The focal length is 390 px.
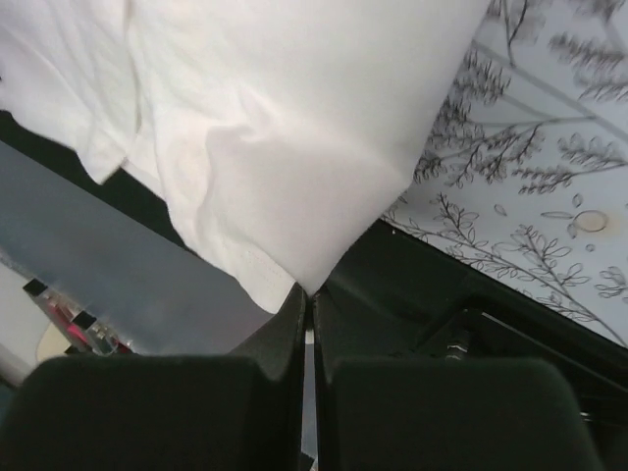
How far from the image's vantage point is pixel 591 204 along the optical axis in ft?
0.405

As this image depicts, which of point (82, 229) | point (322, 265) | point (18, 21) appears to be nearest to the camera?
point (322, 265)

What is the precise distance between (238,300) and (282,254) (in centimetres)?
17.0

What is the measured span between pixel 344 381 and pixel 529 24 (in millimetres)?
110

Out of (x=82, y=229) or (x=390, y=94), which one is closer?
(x=390, y=94)

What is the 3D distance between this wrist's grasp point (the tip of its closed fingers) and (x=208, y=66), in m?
0.097

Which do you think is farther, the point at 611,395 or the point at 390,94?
the point at 611,395

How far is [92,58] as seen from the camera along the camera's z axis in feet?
0.592

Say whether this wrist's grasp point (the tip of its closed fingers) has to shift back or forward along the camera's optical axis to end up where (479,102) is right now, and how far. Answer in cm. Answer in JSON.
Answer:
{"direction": "back", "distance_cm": 3.0}

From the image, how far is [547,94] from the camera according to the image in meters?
0.109

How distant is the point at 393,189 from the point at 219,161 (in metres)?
0.071

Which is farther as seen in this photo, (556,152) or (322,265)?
(322,265)

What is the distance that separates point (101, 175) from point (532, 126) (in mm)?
221

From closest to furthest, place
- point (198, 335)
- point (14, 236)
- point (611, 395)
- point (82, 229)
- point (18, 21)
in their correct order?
1. point (611, 395)
2. point (18, 21)
3. point (82, 229)
4. point (198, 335)
5. point (14, 236)

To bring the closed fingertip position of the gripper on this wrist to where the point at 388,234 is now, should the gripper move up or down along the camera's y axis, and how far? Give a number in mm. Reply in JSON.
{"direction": "up", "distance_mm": 22}

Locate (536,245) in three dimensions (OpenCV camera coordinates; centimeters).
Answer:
(8.3, 0.2, 14.3)

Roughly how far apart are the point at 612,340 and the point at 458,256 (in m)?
0.070

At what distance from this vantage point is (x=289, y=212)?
0.475 feet

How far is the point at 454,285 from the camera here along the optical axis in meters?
0.178

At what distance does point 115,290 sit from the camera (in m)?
0.464

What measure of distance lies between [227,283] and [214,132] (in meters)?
0.155

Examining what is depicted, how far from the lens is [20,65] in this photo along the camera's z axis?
0.214 metres

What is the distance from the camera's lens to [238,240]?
157 millimetres

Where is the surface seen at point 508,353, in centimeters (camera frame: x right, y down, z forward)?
(9.4, 5.5, 18.5)

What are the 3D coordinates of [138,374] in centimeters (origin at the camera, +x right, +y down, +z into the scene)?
(-1.5, 1.2, 3.3)

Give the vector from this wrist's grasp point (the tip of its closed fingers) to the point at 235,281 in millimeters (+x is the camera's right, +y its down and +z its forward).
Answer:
(-57, 11, 135)

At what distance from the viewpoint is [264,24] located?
0.131m
